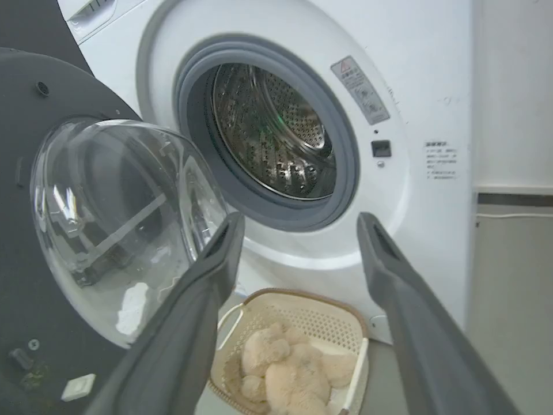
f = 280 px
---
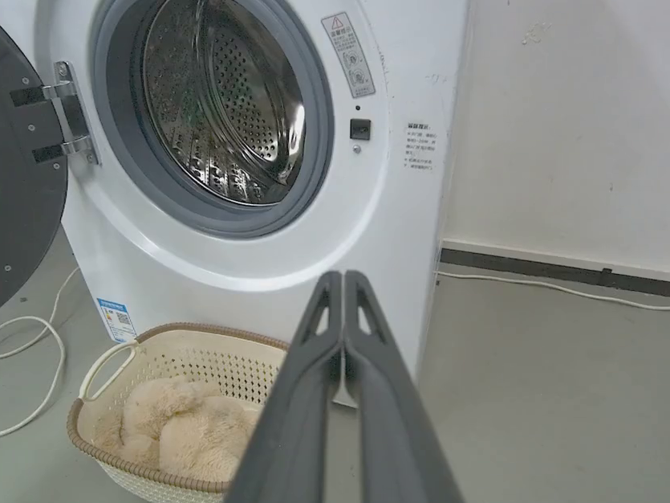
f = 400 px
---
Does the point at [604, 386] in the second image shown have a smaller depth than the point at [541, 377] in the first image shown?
no
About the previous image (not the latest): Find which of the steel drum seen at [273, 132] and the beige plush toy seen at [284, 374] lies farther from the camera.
the steel drum
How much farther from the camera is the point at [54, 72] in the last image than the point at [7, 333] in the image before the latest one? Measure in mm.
332 mm
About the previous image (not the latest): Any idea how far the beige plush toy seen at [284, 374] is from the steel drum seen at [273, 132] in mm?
approx. 540 mm
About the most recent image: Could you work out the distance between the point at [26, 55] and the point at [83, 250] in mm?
approx. 301 mm
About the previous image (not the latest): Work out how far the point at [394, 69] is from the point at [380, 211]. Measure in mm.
approx. 194 mm
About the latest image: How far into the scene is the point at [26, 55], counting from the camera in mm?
approx. 507 mm
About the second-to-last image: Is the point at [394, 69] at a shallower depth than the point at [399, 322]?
no
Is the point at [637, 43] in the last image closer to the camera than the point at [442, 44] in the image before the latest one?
no
